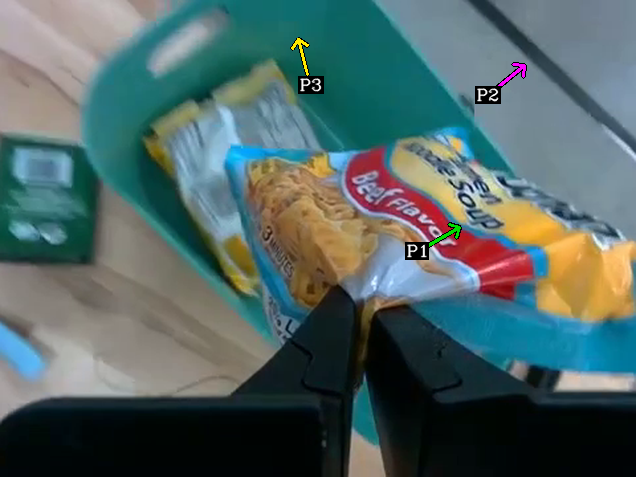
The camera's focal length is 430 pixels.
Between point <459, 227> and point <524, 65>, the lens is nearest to point <459, 227>.
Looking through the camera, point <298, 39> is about 307 mm away.
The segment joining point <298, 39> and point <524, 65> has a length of 1583 mm.
